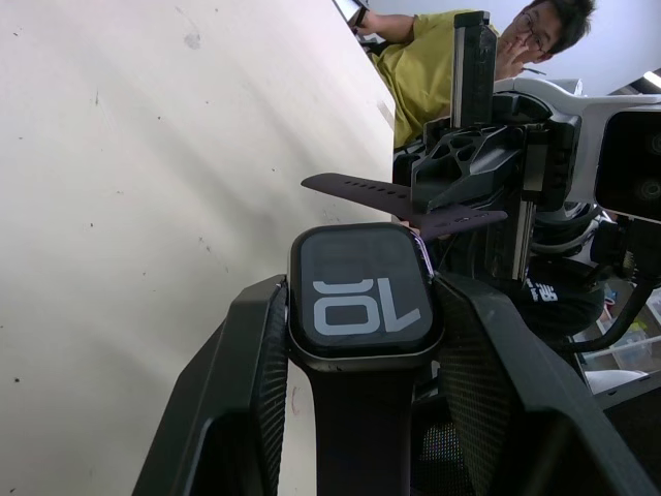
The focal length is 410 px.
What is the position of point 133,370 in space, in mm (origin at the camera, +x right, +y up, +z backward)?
(-57, -35, -117)

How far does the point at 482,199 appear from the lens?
0.489 ft

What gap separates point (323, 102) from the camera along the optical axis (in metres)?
0.354

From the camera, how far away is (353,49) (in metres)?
0.549

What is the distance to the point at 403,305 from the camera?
3.54 inches

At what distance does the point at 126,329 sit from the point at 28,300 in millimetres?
27

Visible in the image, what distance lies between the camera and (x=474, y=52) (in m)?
0.160

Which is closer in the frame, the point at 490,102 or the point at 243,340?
the point at 243,340

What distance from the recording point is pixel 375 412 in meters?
0.090

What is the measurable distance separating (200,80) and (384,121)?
341mm

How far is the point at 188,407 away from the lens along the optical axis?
60 millimetres

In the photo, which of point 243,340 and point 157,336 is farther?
point 157,336

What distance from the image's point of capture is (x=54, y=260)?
11.2 cm

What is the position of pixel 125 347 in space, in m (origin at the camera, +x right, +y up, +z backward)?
(-0.060, -0.029, -0.118)

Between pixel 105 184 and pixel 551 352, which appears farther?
pixel 105 184

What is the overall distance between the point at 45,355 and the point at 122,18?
154 mm

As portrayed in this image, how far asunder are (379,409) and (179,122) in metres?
0.152

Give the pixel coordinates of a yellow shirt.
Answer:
[422,62]
